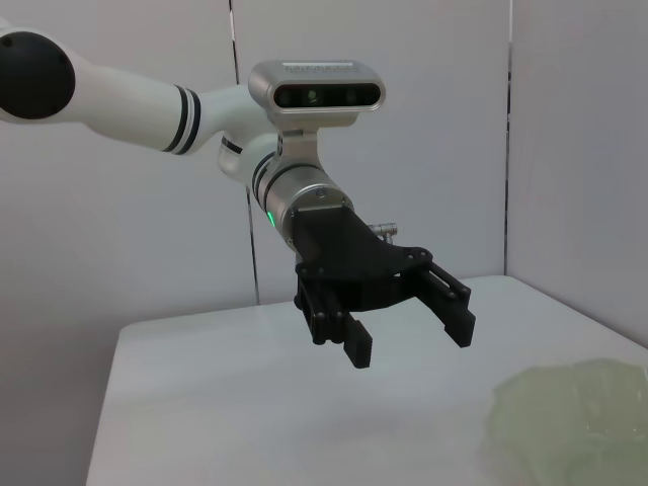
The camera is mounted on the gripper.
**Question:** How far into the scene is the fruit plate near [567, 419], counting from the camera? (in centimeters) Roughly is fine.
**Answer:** about 53 centimeters

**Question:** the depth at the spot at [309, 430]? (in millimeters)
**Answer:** about 572 millimeters

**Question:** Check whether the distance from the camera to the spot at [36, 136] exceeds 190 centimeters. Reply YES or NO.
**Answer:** NO

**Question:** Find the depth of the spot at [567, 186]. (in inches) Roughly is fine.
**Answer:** about 33 inches

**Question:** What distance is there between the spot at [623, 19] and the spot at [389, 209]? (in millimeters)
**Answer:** about 396 millimeters

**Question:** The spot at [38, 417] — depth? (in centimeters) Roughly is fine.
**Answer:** about 89 centimeters

